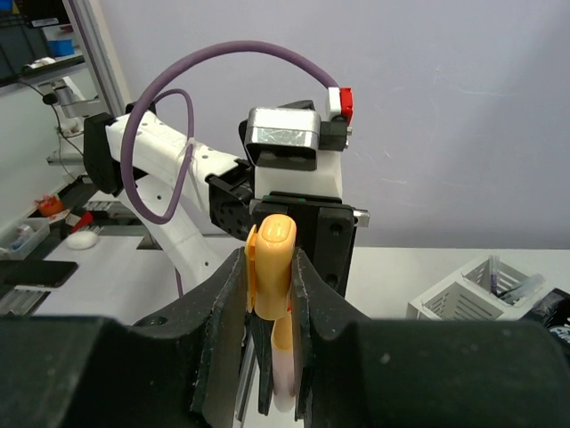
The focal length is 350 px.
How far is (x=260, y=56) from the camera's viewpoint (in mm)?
648

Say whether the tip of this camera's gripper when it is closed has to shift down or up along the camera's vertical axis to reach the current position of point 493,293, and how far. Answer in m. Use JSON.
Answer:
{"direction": "down", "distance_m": 0.100}

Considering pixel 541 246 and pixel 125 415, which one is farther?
pixel 541 246

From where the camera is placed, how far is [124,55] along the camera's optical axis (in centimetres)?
68.0

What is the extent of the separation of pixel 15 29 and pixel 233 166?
2855mm

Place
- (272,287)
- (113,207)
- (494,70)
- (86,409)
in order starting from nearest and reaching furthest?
(86,409) < (272,287) < (494,70) < (113,207)

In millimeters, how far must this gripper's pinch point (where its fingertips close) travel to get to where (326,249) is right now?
74

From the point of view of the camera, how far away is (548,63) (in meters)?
0.592

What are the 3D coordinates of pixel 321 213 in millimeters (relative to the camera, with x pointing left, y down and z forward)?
(-22, -3, 215)

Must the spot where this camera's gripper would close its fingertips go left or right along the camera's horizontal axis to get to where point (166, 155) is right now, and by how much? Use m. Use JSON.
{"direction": "left", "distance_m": 0.129}

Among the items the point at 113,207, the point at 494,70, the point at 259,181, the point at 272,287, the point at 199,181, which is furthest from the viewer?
the point at 113,207

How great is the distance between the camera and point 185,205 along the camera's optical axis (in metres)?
0.859

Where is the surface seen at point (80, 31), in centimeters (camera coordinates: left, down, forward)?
(36.8, -33.7, 62.0)

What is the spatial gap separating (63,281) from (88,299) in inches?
4.10

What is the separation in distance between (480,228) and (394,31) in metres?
0.474

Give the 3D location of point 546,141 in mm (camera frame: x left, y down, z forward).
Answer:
(-503, -150, 665)

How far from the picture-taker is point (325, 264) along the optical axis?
21.8 centimetres

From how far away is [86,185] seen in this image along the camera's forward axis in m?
3.055

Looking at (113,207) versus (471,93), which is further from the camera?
(113,207)

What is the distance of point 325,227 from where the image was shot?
0.214 metres

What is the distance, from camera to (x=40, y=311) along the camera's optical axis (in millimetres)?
728

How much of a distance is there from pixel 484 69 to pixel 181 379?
0.728 m

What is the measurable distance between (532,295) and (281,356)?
0.462 metres

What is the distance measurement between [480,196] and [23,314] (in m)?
1.003

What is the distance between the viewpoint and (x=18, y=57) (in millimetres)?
2331

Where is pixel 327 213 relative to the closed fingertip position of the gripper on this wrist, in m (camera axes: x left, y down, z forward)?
(-0.032, -0.020, 0.065)

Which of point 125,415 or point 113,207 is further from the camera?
point 113,207
